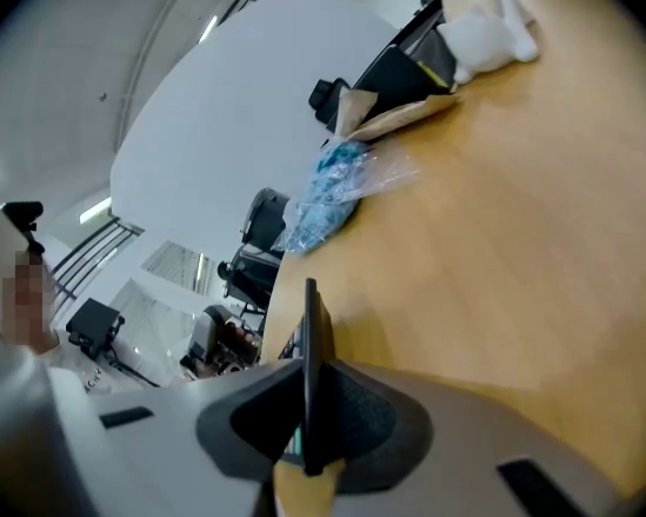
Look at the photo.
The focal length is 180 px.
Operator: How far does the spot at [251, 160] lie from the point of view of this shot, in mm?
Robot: It's 1718 millimetres away.
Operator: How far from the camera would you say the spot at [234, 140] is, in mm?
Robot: The spot at [234, 140] sits about 1600 millimetres away.
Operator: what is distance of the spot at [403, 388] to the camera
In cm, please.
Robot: The camera is 6.4 centimetres from the spot at [403, 388].
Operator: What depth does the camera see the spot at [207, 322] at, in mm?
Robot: I'd say 197 millimetres.
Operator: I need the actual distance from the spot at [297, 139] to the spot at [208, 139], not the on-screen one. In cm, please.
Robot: Roughly 95.9 centimetres in a straight line.
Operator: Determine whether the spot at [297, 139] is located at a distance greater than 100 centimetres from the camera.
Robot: Yes.
